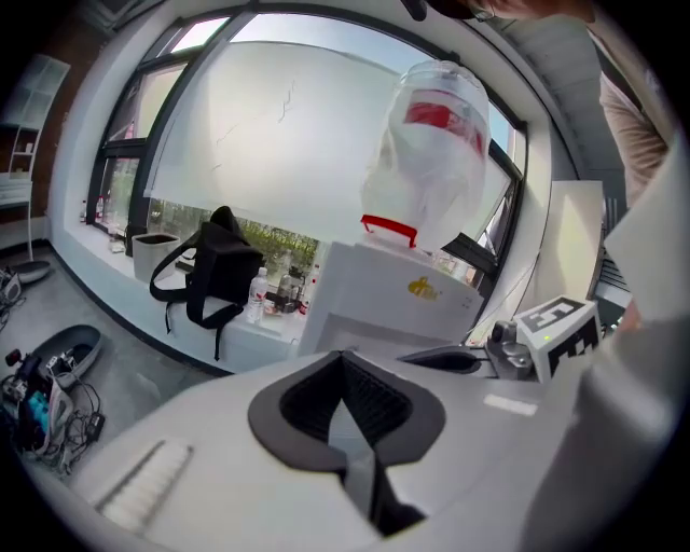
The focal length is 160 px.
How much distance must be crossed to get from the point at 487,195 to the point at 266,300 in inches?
70.58

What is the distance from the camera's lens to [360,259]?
0.674 feet

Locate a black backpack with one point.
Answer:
(215,274)

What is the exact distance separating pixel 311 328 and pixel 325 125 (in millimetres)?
1004

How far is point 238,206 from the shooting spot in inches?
30.25

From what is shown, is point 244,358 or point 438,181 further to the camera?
point 244,358

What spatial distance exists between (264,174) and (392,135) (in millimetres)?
778

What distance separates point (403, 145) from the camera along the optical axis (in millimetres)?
218

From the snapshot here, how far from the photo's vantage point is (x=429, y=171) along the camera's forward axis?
0.692 feet

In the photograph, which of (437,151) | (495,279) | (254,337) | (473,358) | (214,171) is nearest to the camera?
(473,358)

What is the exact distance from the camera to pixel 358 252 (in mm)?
203

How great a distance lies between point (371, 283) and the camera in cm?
21.4

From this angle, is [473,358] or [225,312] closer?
[473,358]

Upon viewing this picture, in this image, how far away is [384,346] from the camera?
0.254 m

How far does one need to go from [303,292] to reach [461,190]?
0.769m

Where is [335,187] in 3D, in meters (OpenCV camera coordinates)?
(-0.042, -0.467, 0.808)

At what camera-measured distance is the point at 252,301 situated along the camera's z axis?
2.058 feet

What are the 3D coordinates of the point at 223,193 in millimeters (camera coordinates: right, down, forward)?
(-671, -452, 734)
